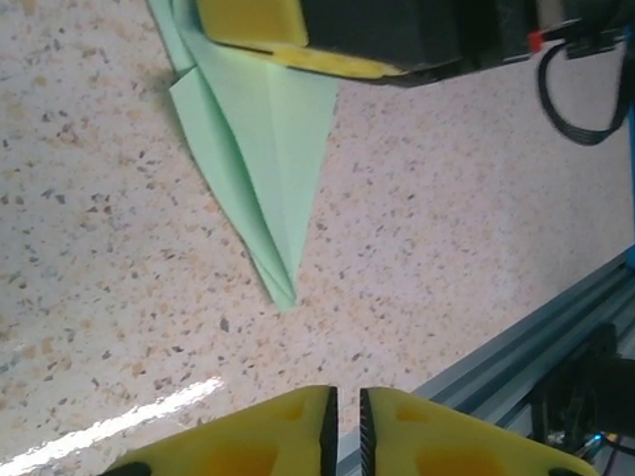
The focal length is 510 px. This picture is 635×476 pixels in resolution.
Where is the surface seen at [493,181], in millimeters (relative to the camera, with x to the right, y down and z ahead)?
(115, -37, 329)

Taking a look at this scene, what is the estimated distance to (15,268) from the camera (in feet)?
0.44

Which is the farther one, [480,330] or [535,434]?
[535,434]

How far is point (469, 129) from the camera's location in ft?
1.00

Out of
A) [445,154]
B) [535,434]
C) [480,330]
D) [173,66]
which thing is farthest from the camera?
[535,434]

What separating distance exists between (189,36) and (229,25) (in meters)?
0.02

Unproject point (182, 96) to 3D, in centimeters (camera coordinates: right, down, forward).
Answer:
(-4.4, -4.6, 16.7)

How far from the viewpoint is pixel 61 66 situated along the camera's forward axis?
0.462ft

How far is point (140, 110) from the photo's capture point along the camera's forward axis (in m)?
0.16

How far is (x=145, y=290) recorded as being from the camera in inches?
6.26

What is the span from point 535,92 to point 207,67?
0.30 metres

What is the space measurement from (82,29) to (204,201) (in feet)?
0.20

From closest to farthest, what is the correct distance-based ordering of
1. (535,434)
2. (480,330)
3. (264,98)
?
(264,98) < (480,330) < (535,434)

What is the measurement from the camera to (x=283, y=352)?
199mm

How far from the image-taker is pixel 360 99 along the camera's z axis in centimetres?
23.2

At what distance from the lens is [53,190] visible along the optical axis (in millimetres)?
140

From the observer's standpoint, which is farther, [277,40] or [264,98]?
[264,98]

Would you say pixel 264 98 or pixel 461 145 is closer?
pixel 264 98

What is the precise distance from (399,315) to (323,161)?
0.09 meters

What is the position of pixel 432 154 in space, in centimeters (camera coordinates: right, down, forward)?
(6.3, -4.5, 27.6)

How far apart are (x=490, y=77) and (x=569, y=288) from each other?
0.699ft

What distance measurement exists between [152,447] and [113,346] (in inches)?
3.62

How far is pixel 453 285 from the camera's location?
0.958 ft
